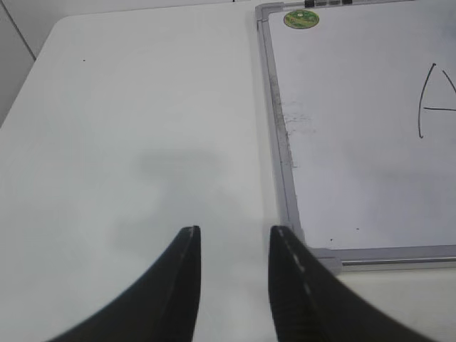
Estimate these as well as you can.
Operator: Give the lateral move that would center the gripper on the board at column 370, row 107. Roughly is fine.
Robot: Right: 168mm.
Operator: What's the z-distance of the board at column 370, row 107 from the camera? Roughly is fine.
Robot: Approx. 428mm.
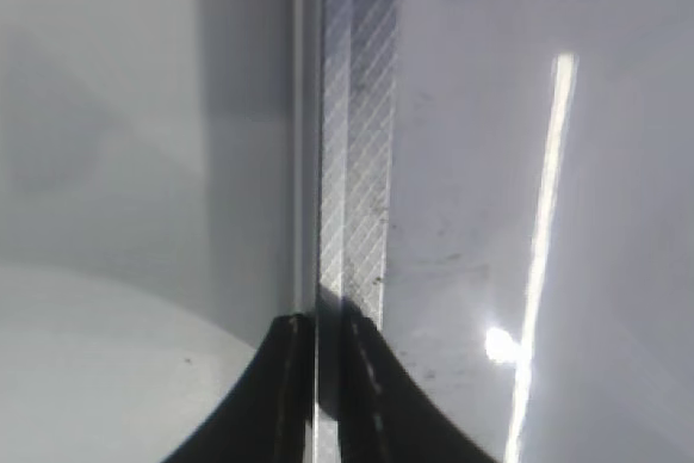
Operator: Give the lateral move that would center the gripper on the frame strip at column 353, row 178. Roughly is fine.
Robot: Right: 5mm.
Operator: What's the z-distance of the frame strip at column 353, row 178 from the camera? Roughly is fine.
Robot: Approx. 112mm.
